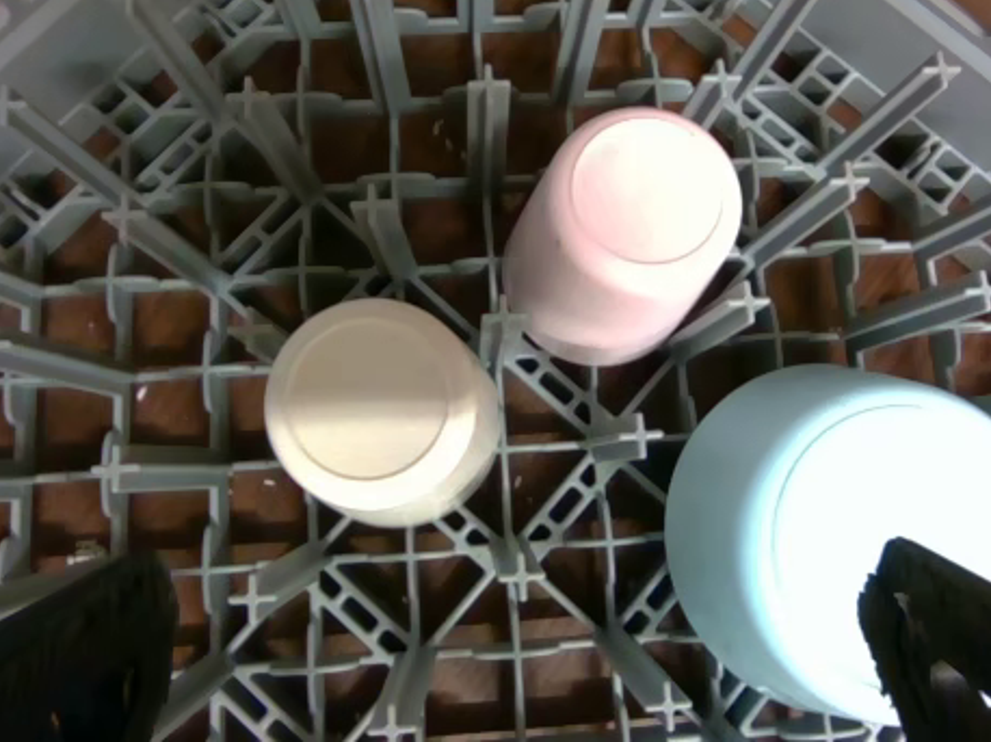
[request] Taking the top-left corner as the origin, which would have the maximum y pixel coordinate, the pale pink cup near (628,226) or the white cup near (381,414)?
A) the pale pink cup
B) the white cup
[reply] B) the white cup
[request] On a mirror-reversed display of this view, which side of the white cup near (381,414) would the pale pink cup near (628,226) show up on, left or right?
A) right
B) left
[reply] B) left
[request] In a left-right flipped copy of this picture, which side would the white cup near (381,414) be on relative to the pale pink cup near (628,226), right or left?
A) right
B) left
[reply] A) right
